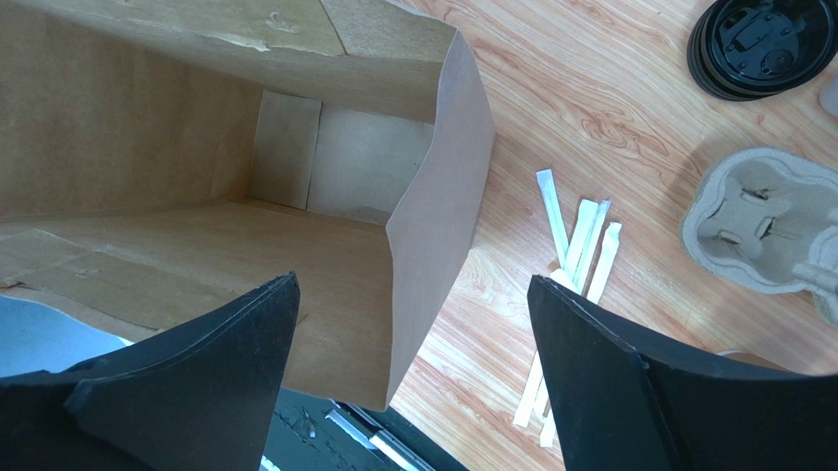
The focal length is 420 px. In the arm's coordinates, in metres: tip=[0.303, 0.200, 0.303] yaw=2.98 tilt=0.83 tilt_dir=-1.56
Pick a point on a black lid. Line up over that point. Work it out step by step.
Black lid: pixel (763, 43)
Where the gripper would land: (467, 230)
Error right in the image ≈ 0.238 m
Error up in the image ≈ 0.154 m
Image right, in the arm's axes = (cos(yaw), sin(yaw)) = (cos(2.98), sin(2.98)) = (-0.987, 0.161)
Image up, in the arm's axes = (-sin(yaw), cos(yaw)) = (-0.161, -0.987)
Move = error right * image right + error up * image up = 0.238 * (-0.987, 0.161) + 0.154 * (-0.161, -0.987) = (-0.260, -0.114) m
Target = tip + move = (0.303, 0.200) + (-0.260, -0.114) = (0.043, 0.086) m
Length of the move = sqrt((-0.260)^2 + (-0.114)^2) = 0.284 m
Lined up to begin with (within 0.02 m)? 0.284 >= 0.02, so no
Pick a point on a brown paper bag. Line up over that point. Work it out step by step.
Brown paper bag: pixel (245, 138)
Where the gripper would land: (467, 230)
Error right in the image ≈ -0.235 m
Error up in the image ≈ 0.099 m
Image right, in the arm's axes = (cos(yaw), sin(yaw)) = (cos(2.98), sin(2.98)) = (-0.987, 0.161)
Image up, in the arm's axes = (-sin(yaw), cos(yaw)) = (-0.161, -0.987)
Move = error right * image right + error up * image up = -0.235 * (-0.987, 0.161) + 0.099 * (-0.161, -0.987) = (0.216, -0.136) m
Target = tip + move = (0.303, 0.200) + (0.216, -0.136) = (0.519, 0.064) m
Length of the move = sqrt(0.216^2 + (-0.136)^2) = 0.255 m
Lined up to begin with (within 0.02 m)? 0.255 >= 0.02, so no
